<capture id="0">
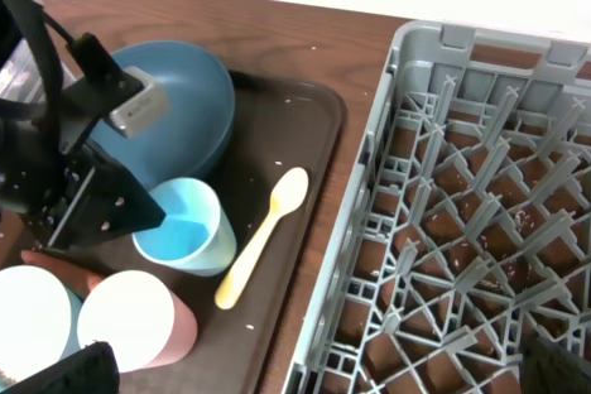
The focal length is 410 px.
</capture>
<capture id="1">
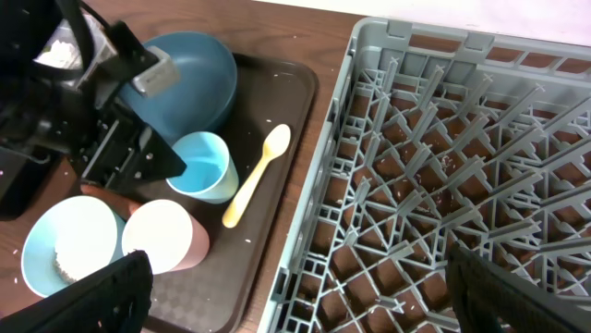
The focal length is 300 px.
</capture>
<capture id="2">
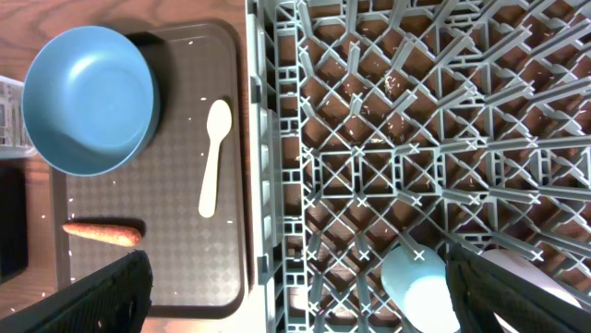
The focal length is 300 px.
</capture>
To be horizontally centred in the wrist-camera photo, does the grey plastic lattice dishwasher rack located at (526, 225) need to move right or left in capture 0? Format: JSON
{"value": "left"}

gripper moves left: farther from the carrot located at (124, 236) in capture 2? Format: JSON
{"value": false}

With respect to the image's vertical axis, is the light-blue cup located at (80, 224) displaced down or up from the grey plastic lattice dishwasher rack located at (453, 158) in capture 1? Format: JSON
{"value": "down"}

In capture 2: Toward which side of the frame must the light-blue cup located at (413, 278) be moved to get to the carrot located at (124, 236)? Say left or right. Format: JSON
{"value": "left"}

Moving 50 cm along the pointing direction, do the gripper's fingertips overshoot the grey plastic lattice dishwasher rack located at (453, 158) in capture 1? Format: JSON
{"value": true}

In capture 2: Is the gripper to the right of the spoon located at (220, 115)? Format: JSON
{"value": true}

